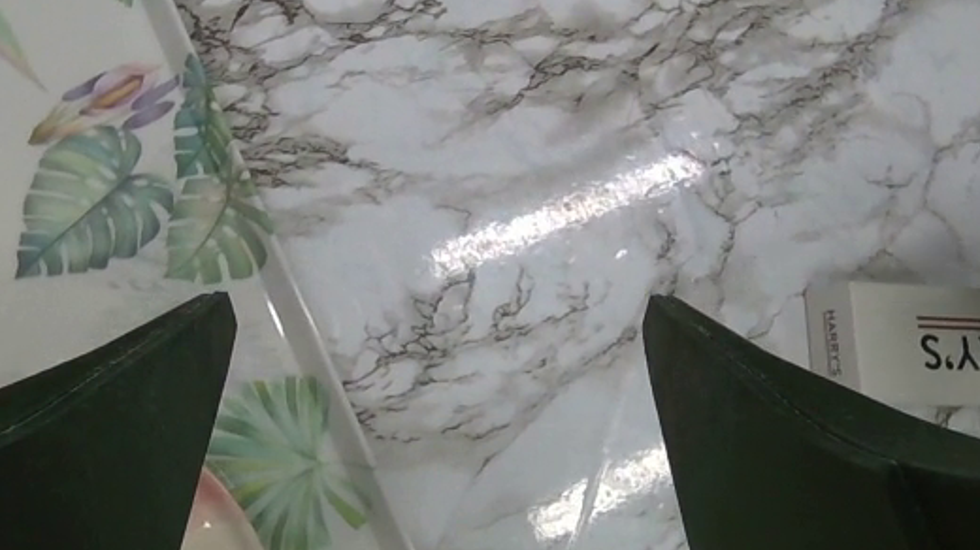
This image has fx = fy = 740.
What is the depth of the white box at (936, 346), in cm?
34.7
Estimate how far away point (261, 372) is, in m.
0.298
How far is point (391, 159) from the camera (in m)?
0.339
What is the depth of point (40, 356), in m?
0.279
